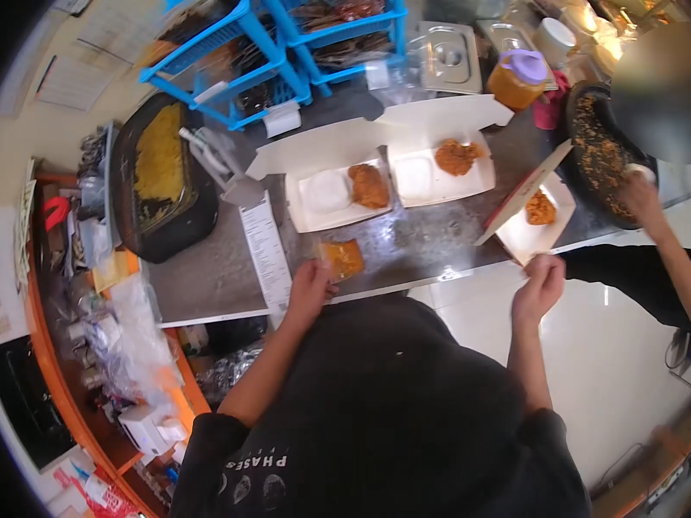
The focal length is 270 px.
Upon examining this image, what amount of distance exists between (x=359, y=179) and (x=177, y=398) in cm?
90.9

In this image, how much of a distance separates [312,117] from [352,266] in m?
0.354

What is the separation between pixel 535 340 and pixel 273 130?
2.114 ft

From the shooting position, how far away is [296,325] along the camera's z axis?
1.404 ft

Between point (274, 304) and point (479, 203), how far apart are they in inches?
18.97

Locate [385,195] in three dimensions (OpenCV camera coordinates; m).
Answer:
(0.073, -0.118, 0.483)

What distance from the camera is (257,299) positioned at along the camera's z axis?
22.64 inches

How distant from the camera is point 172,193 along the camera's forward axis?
591 mm

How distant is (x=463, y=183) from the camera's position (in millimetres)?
475

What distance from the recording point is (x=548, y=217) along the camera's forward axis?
1.385ft

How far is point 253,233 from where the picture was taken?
574 mm

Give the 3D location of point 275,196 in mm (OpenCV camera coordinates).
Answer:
(-154, -135, 552)

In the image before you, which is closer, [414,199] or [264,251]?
[414,199]

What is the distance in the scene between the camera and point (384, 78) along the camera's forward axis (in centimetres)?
43.2

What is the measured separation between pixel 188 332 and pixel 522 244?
1.624 metres

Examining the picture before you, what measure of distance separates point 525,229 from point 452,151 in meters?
0.226

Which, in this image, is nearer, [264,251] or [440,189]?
[440,189]

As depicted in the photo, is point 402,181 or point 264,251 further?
point 264,251

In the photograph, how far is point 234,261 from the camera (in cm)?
59.1

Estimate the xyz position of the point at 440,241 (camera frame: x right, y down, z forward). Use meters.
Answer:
(0.187, -0.035, 0.500)

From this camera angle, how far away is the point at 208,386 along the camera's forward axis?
109.7 centimetres
